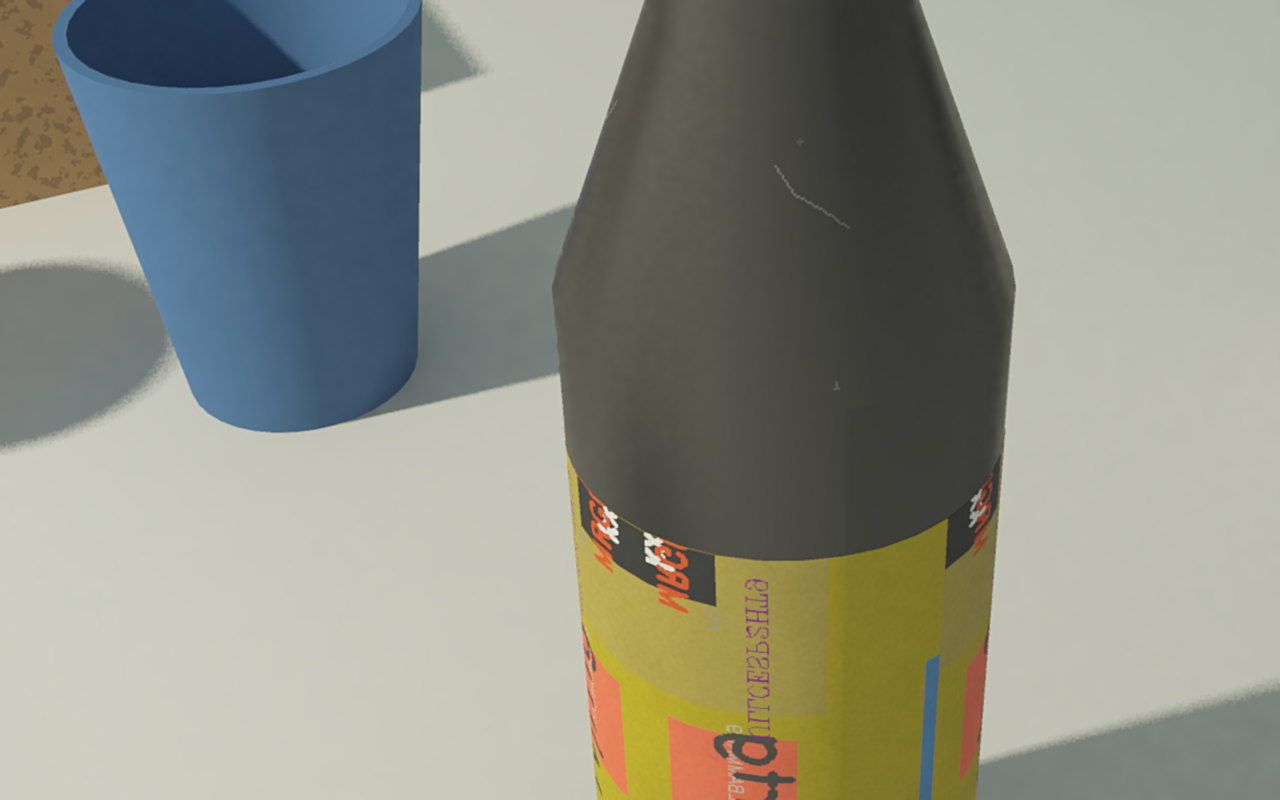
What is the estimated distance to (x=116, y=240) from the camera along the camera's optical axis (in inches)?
21.17

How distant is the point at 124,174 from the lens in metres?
0.419

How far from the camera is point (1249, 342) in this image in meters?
0.472

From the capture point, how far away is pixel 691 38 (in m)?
0.218

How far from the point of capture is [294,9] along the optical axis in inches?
18.31

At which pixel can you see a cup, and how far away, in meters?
(265,190), 0.412 meters

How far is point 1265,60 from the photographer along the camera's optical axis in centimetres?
59.2

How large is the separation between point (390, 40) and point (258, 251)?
0.180 feet

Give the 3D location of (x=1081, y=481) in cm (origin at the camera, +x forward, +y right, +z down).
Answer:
(43.1, 9.9, 1.8)

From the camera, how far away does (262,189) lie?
41.2 cm

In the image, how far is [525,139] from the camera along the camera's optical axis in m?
0.574

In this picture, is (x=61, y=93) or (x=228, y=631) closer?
(x=228, y=631)

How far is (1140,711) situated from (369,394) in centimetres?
19.5

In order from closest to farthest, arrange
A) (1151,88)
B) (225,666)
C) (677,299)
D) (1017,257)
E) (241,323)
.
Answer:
(677,299) < (225,666) < (241,323) < (1017,257) < (1151,88)

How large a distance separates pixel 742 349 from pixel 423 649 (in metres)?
0.190

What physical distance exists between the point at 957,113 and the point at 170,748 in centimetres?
22.0

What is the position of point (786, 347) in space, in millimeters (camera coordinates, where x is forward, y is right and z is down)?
(224, 17, -6)

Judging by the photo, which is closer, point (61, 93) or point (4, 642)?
point (4, 642)
